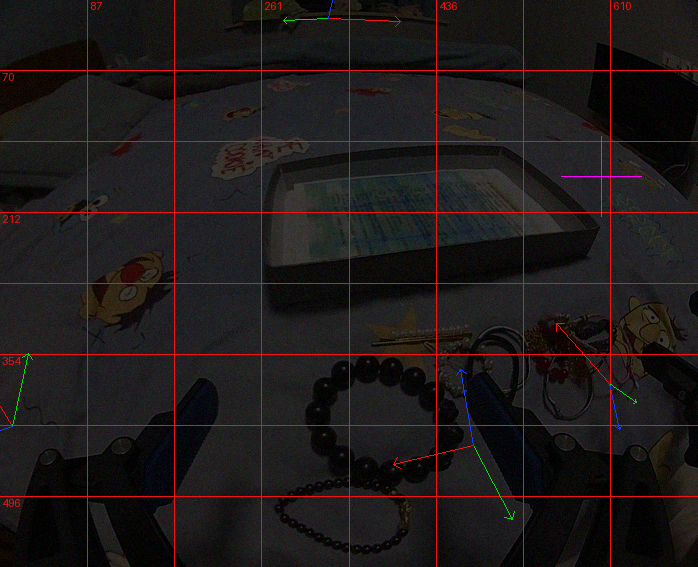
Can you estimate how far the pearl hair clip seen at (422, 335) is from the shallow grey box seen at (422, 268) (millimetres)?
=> 47
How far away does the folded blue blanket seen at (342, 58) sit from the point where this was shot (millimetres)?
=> 952
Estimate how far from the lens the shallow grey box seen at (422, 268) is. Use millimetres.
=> 210
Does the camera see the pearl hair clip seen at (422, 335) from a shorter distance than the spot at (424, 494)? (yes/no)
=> no
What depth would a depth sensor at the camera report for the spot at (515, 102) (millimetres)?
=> 712
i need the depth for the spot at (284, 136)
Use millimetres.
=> 473
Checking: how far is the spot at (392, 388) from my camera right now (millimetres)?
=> 178
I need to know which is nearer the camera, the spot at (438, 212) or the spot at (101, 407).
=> spot at (101, 407)
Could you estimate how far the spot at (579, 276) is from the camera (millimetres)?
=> 218
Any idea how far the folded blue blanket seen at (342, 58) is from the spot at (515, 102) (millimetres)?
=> 657
